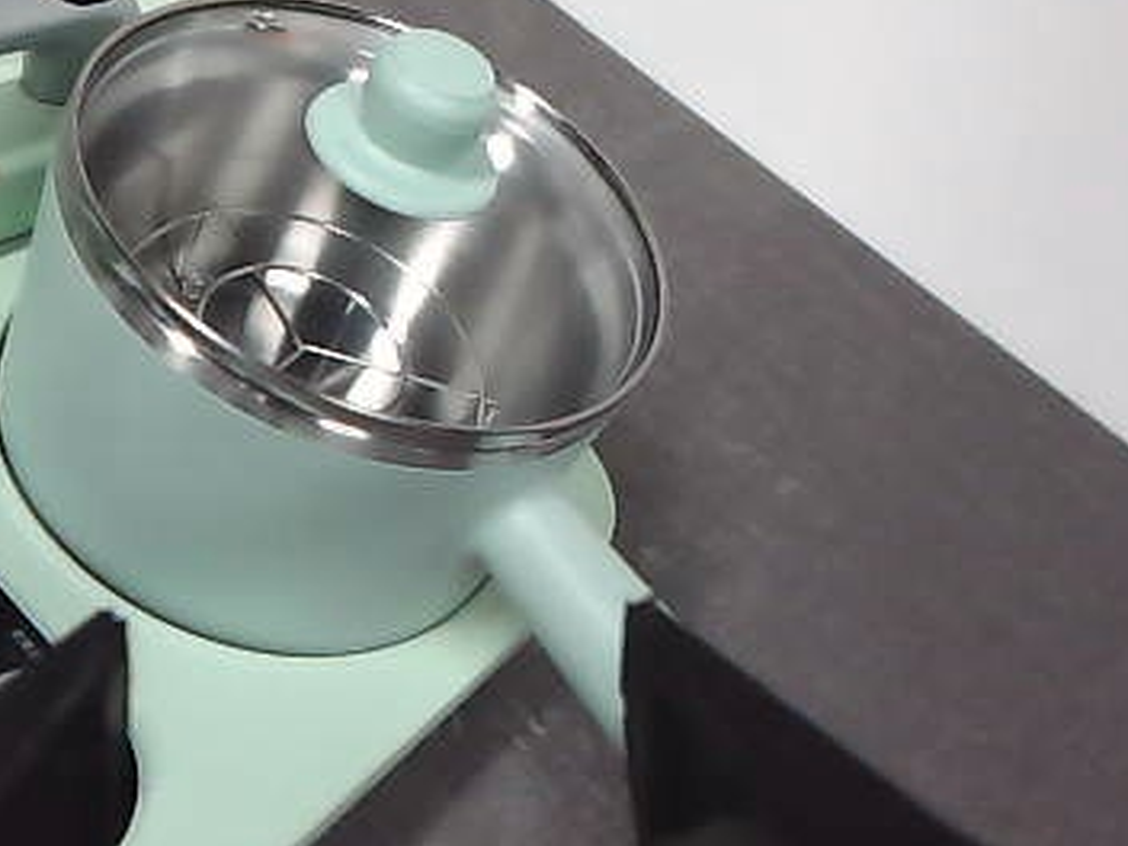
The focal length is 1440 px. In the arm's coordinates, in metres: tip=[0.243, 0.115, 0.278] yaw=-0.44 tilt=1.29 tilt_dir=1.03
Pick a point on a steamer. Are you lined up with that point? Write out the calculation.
Steamer: at (235, 475)
Spot straight below the gripper: below the picture
Gap right in the picture ≈ 0.013 m
Gap up in the picture ≈ 0.153 m
Picture right, in the arm's axes = (cos(yaw), sin(yaw)) = (cos(-0.44), sin(-0.44)) = (0.905, -0.426)
Picture up, in the arm's axes = (-sin(yaw), cos(yaw)) = (0.426, 0.905)
Move = gap right × picture right + gap up × picture up = 0.013 × (0.905, -0.426) + 0.153 × (0.426, 0.905) = (0.077, 0.133) m
Target = tip + move = (0.243, 0.115) + (0.077, 0.133) = (0.320, 0.248) m
Length of the move = √(0.077² + 0.133²) = 0.154 m
Lined up (within 0.02 m)? 0.154 ≥ 0.02, so no
